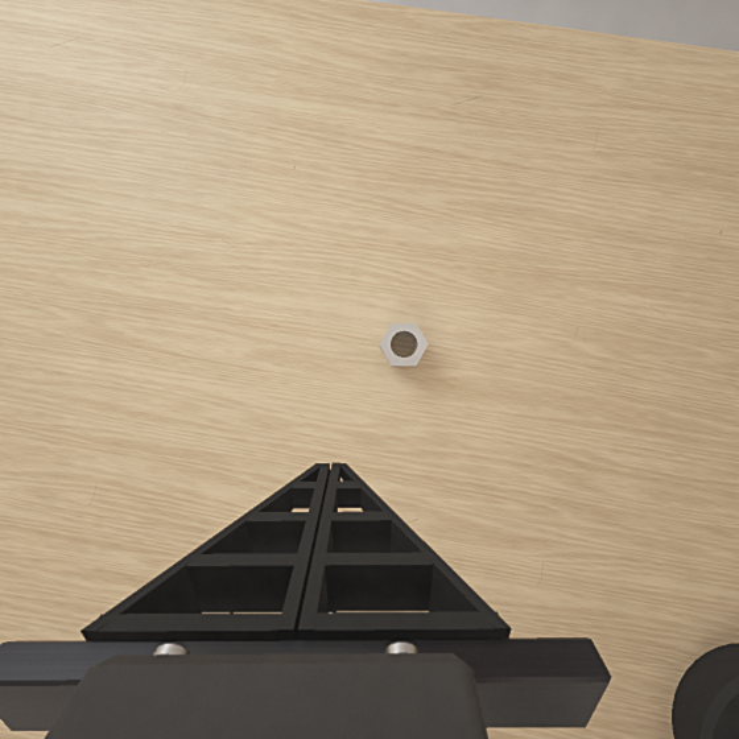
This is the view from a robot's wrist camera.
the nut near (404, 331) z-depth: 20.4 centimeters
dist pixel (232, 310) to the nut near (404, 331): 11.3 centimeters
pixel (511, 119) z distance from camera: 22.3 centimeters
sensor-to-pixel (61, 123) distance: 22.7 centimeters
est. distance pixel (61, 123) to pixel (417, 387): 30.4 centimeters
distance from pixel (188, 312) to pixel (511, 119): 25.3 centimeters
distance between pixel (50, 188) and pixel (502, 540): 37.7 centimeters
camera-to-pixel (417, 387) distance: 21.1 centimeters
